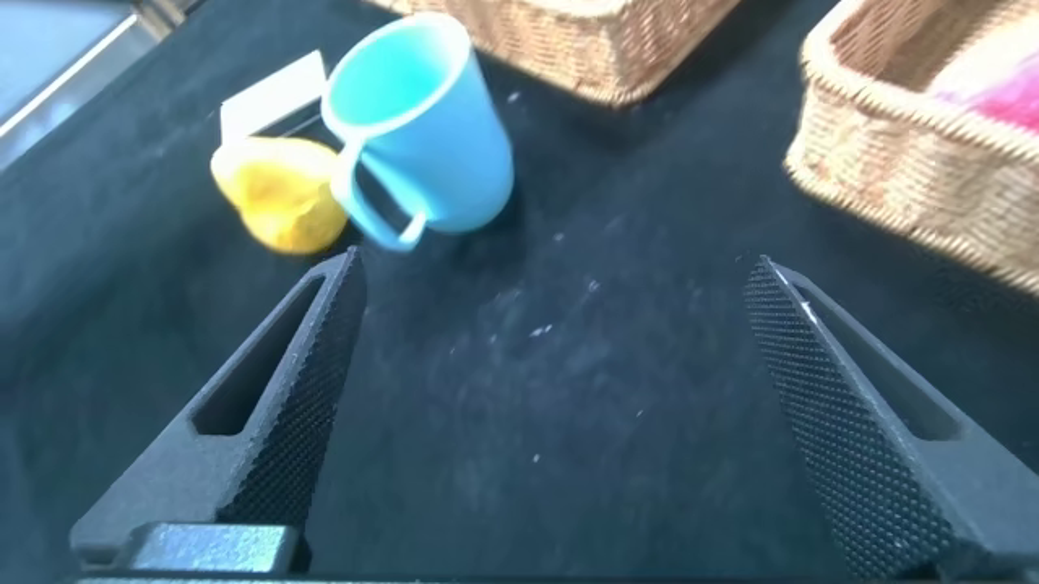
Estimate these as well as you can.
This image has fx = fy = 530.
the mug width: 8 cm
camera-to-mug distance: 27 cm
